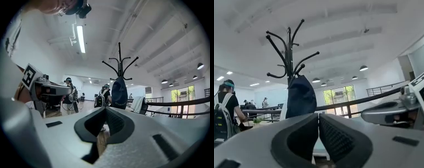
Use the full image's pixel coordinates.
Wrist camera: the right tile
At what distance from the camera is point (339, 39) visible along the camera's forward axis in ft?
11.350

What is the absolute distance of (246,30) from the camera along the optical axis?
1799 millimetres

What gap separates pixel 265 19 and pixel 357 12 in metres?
3.011

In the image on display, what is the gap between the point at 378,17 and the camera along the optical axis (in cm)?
224.2

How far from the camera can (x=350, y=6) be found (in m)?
1.838

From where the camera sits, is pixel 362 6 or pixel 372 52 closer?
pixel 362 6

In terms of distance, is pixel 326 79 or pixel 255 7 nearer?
pixel 255 7

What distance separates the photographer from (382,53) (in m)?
4.712

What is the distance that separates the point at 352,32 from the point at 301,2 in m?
2.479

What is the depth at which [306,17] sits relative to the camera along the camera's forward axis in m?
2.046

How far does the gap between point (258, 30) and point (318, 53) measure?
2.934 m

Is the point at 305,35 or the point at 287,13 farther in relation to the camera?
the point at 305,35

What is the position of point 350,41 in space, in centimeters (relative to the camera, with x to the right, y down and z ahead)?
(158.4, -206.8, 364.3)

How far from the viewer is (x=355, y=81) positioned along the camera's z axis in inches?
268.73

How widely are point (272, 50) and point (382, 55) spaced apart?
6.888m

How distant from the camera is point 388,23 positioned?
8.234 ft

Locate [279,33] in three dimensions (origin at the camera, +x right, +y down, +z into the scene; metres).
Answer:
(-1.435, -1.766, 2.459)
